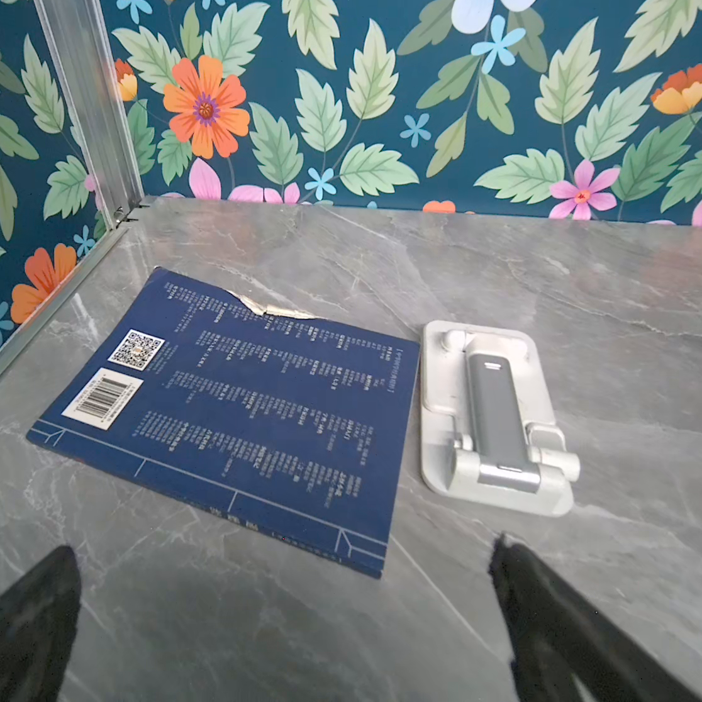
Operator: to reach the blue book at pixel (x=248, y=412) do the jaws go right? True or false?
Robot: false
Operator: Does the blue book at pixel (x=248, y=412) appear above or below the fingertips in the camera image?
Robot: above
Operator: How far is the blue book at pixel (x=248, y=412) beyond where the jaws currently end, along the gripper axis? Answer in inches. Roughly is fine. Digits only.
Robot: 5
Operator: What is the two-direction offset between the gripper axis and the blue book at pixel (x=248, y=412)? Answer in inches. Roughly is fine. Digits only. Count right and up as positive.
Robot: (-1, -2)
